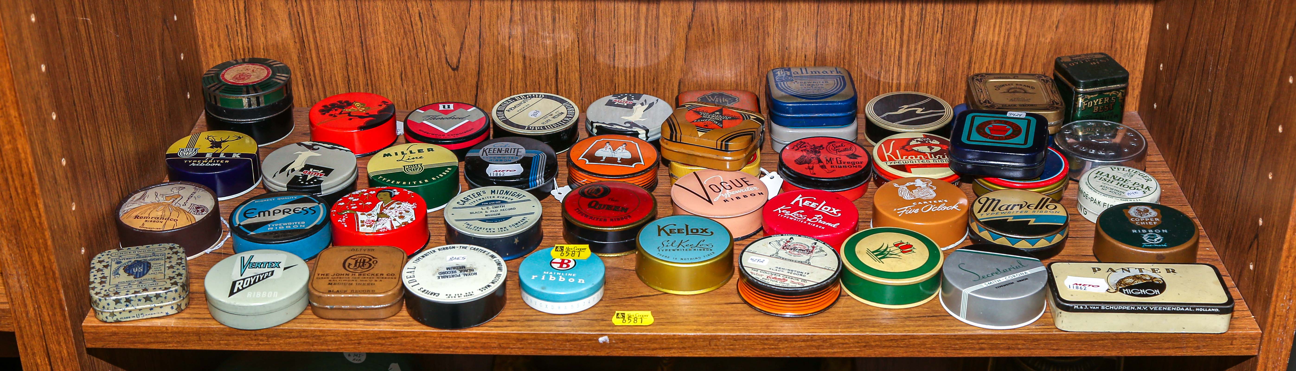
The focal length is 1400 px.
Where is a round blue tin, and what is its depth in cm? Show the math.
Location: (281, 223)
Endpoints: (230, 222), (328, 225)
Apparent span = √((328 − 230)² + (225 − 222)²) = 98 px
Actual span ≈ 6.5 cm
Depth = focal length × actual span / apparent span = 1400 × 6.5 / 98 = 92.9 cm
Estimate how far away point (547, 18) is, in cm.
111.4
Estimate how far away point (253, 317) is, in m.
0.856
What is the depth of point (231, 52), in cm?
113.1
